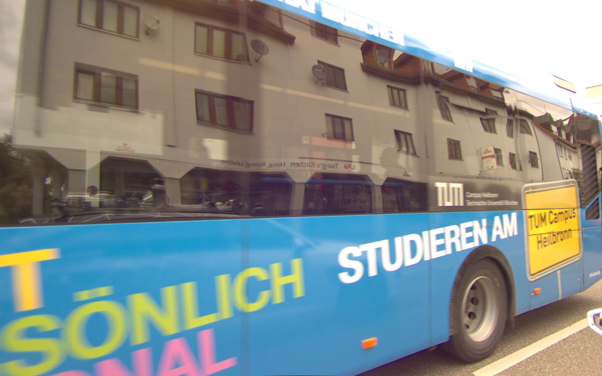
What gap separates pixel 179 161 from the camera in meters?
1.72

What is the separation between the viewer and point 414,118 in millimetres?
5178

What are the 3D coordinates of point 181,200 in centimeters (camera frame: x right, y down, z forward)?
(-85, 7, 215)

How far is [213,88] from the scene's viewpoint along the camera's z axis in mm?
2552

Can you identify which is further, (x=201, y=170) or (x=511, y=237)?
(x=511, y=237)

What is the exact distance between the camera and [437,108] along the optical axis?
4.04m

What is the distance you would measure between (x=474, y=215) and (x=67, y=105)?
3.10m

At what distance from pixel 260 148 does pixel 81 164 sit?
7.26 ft

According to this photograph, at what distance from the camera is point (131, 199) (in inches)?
59.2

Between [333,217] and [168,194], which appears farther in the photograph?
[168,194]

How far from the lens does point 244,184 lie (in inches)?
134

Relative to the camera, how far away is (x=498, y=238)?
3.10m

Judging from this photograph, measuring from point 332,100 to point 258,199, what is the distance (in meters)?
1.00

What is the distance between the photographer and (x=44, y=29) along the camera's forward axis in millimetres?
1295

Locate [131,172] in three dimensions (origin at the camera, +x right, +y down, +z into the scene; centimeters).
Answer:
(-83, -8, 150)

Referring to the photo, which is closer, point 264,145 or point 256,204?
point 256,204

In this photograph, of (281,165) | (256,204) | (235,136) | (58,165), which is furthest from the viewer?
(235,136)

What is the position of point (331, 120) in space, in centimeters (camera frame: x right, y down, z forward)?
(20, -47, 215)

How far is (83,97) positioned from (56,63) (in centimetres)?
17

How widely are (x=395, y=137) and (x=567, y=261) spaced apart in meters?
2.68

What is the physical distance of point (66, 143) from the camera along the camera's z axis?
1.32 metres

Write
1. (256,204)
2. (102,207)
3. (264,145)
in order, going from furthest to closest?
(264,145), (256,204), (102,207)

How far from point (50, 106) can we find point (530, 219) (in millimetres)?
4281
